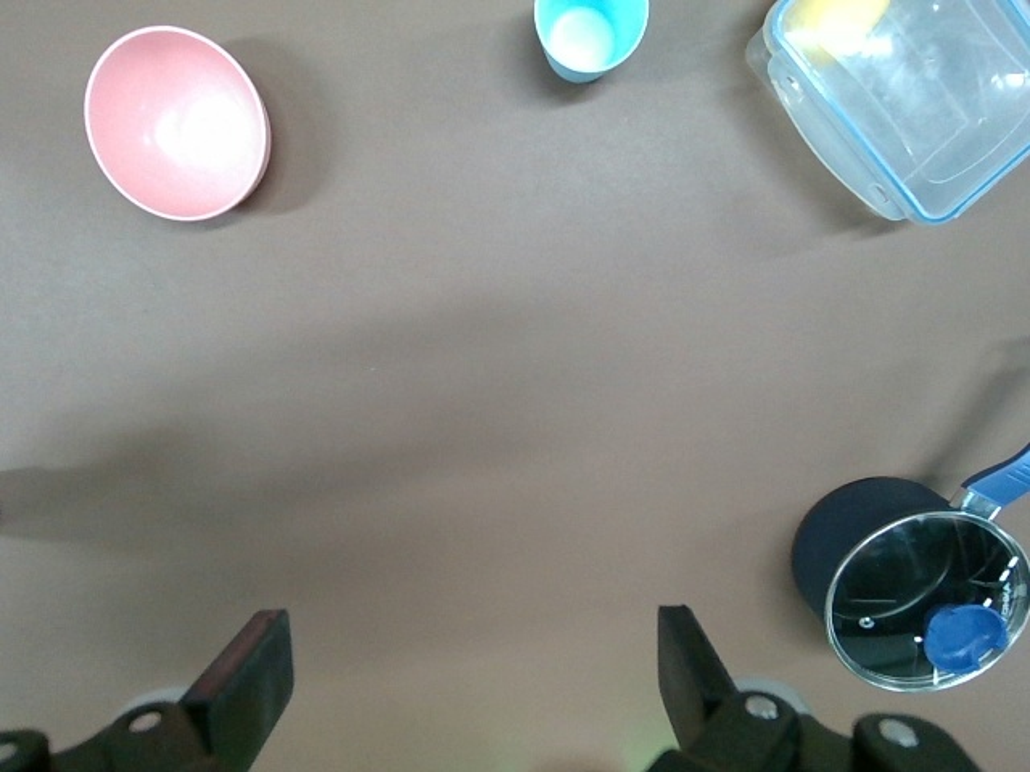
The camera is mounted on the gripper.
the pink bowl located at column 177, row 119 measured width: 0.132 meters
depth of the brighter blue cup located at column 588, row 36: 0.483 meters
